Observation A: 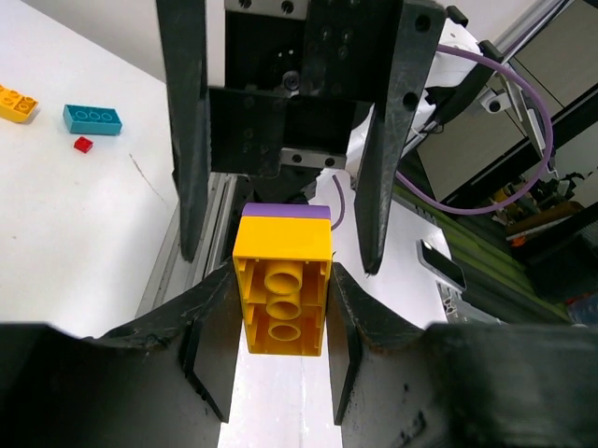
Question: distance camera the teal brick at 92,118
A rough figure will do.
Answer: 49 cm from the camera.

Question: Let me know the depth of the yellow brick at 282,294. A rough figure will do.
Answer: I'd estimate 13 cm.

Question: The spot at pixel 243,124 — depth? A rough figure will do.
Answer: The spot at pixel 243,124 sits about 20 cm away.

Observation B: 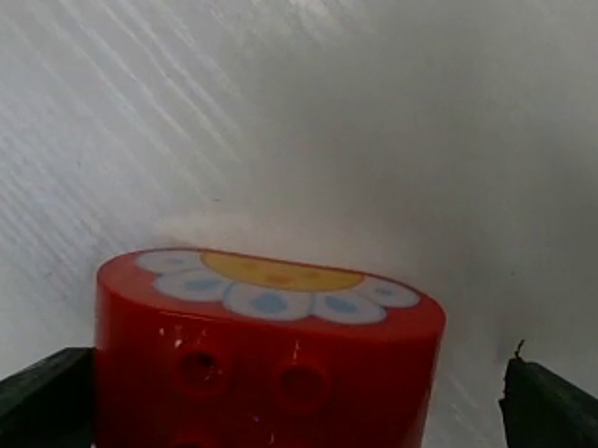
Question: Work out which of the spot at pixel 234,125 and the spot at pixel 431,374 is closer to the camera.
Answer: Should be the spot at pixel 431,374.

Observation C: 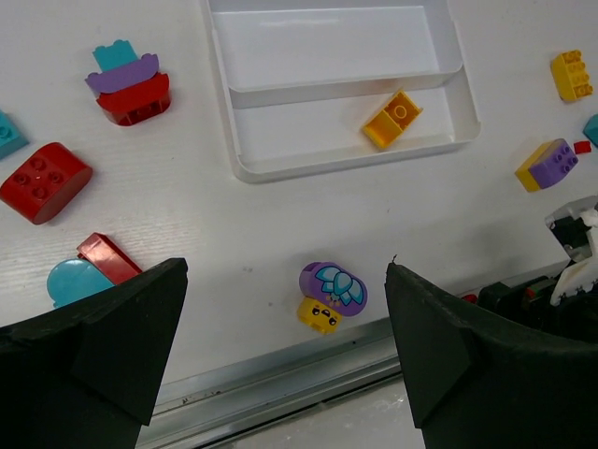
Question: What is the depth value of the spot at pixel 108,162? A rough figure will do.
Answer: It's about 33 cm away.

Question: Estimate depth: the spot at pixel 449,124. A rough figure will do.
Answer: Looks like 43 cm.

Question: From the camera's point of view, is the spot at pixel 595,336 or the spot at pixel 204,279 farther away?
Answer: The spot at pixel 204,279 is the farther one.

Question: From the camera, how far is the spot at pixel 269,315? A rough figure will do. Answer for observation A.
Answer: 14 cm from the camera.

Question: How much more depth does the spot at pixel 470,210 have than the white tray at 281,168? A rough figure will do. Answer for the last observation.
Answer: 10 cm farther.

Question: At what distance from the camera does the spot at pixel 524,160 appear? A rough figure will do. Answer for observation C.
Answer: Estimated at 46 cm.

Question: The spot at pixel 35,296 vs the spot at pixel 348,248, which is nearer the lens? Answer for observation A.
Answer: The spot at pixel 35,296 is the nearer one.

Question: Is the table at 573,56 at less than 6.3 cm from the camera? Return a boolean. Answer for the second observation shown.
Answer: false

